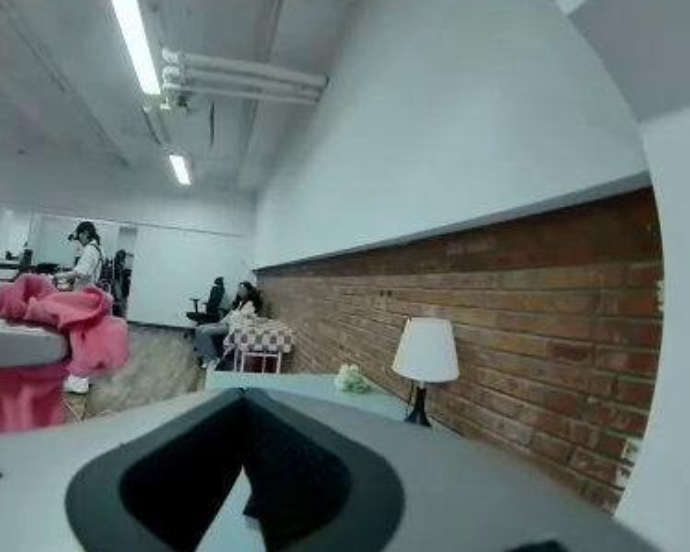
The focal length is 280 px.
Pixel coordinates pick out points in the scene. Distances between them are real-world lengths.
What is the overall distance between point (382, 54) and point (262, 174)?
3.507 meters

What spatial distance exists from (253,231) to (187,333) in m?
2.288

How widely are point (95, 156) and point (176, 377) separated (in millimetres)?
4414

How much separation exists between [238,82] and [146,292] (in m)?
4.199

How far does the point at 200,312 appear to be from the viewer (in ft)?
14.213

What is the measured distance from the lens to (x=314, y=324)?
7.130ft

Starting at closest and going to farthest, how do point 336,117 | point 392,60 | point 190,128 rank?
point 392,60 → point 336,117 → point 190,128

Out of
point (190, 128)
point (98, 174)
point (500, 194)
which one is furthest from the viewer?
point (98, 174)

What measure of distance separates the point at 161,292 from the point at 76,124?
3.248m

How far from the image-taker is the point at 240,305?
10.656ft

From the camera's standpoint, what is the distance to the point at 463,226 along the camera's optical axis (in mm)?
881

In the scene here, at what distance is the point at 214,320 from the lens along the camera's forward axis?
433.6 centimetres

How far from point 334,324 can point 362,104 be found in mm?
1334

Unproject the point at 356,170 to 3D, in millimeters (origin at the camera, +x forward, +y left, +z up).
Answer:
(1426, -81, 544)

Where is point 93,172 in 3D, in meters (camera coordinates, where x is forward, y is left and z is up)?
(3.427, 4.478, 1.876)

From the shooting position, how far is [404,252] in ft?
4.228

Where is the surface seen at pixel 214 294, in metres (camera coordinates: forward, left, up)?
(4.486, 2.236, -0.364)

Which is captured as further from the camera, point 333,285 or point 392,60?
point 333,285

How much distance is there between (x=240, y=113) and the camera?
8.984 feet

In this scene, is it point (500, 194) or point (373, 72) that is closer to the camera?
point (500, 194)

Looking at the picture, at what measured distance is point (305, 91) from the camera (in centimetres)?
191.3

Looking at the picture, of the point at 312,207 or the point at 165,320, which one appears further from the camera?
the point at 165,320

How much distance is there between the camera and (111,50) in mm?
1484
